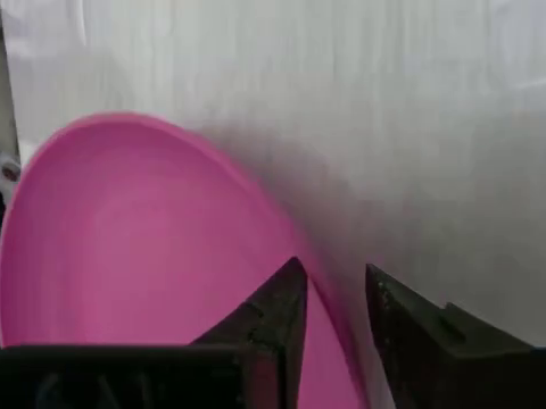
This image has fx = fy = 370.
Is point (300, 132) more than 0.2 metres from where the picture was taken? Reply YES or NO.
NO
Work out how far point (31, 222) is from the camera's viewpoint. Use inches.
7.1 inches
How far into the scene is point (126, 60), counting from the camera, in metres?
0.182 metres
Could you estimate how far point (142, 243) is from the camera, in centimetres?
17.6 centimetres
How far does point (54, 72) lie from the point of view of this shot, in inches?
8.7 inches
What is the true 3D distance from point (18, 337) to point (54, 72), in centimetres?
14.7 centimetres
